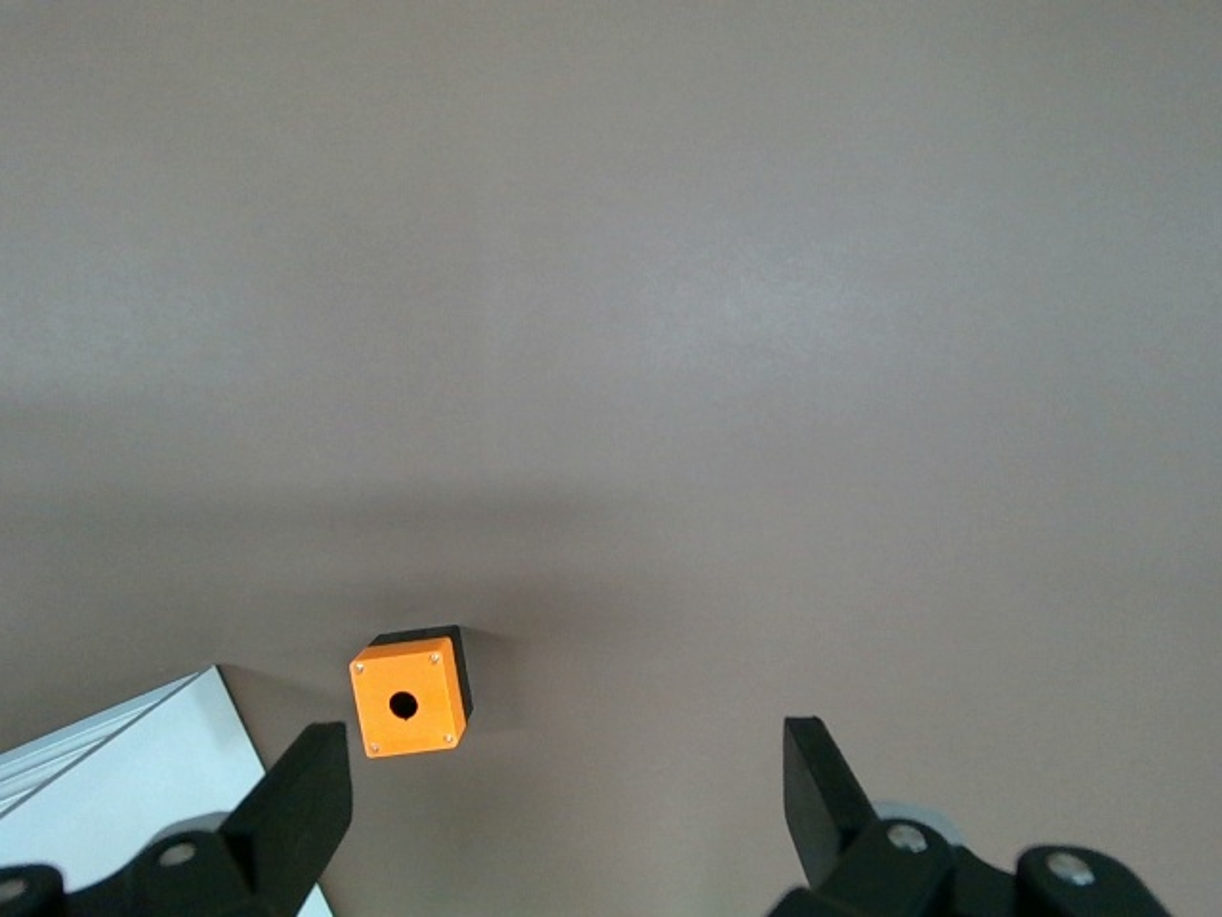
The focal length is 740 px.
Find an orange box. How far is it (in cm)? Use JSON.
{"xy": [409, 677], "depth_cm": 55.7}
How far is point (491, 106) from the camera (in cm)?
56.9
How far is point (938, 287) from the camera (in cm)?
57.8
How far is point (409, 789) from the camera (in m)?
0.633
